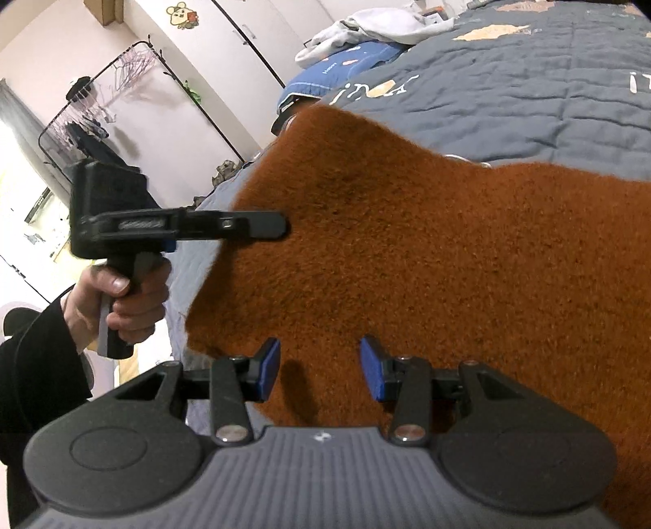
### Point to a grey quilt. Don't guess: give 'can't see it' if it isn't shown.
x=529, y=101

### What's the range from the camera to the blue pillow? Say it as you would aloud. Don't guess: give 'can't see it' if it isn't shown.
Seventy-seven centimetres

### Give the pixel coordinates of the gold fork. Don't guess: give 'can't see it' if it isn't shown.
can't see it

